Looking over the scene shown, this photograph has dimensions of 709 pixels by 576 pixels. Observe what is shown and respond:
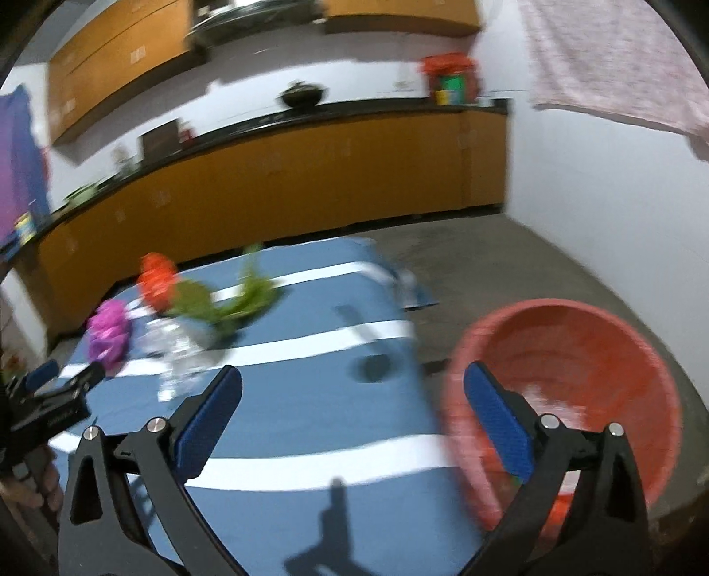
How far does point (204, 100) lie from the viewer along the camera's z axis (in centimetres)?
144.9

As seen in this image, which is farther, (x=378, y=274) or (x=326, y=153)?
(x=326, y=153)

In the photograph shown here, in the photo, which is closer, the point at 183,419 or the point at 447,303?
the point at 183,419

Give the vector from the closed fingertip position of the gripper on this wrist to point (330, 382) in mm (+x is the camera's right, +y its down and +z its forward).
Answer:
(-21, 44, 95)

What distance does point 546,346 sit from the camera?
28.7 cm

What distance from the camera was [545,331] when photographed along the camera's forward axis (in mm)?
280

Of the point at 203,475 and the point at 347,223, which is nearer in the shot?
the point at 203,475

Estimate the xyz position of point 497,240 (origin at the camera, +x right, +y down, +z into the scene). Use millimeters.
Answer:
(838, -279, 1430)

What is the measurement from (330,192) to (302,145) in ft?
1.056

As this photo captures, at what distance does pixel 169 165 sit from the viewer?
123.2 centimetres

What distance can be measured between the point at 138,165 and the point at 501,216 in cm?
282.1

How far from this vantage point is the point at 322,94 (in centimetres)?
136.8

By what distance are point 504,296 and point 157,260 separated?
3.854ft

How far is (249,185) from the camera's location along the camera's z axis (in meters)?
1.417

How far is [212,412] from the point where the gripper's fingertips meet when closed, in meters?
0.072

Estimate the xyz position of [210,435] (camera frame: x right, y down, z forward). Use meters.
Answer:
(-0.048, 0.049, 0.073)

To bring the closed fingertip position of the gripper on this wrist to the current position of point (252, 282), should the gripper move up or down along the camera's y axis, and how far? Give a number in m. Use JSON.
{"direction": "up", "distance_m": 0.045}

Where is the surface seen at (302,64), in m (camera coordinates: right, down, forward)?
(-0.369, -1.614, 1.450)

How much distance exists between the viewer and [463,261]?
1295 millimetres

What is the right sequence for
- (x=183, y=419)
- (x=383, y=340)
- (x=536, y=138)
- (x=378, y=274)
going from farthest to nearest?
(x=536, y=138) → (x=378, y=274) → (x=383, y=340) → (x=183, y=419)

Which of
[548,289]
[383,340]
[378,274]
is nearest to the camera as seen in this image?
[383,340]

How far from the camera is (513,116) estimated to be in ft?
4.252

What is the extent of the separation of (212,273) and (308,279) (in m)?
0.196

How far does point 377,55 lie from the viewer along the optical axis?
147.4 centimetres

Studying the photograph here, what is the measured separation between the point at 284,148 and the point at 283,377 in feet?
4.686

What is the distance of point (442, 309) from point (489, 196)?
112.8 cm

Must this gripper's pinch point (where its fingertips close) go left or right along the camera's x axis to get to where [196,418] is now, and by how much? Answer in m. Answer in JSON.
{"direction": "left", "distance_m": 0.050}
